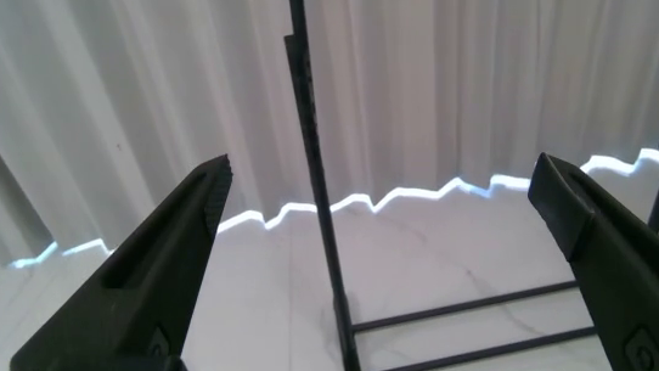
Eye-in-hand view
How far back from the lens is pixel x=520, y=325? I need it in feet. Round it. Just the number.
3
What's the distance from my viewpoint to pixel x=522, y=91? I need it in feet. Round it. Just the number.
4
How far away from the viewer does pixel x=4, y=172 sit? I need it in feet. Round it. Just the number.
5
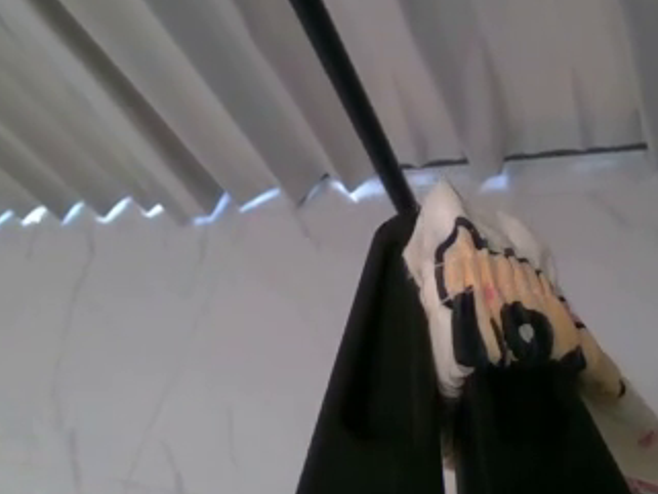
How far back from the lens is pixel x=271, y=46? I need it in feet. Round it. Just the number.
5
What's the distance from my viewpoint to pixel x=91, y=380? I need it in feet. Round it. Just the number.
6
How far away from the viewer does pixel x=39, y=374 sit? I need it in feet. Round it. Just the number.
6
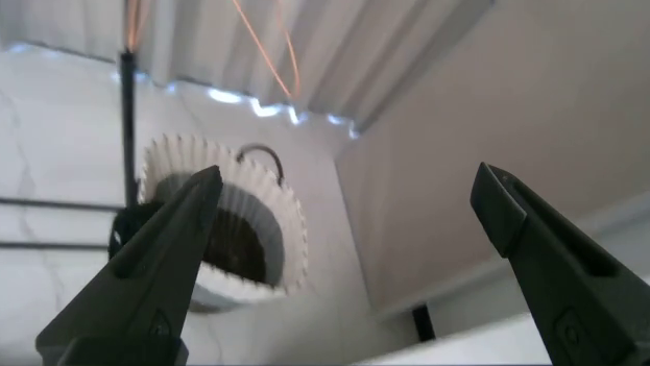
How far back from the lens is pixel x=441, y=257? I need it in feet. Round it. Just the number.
4
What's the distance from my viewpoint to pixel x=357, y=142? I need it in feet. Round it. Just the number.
6
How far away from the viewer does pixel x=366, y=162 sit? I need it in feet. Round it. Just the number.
5
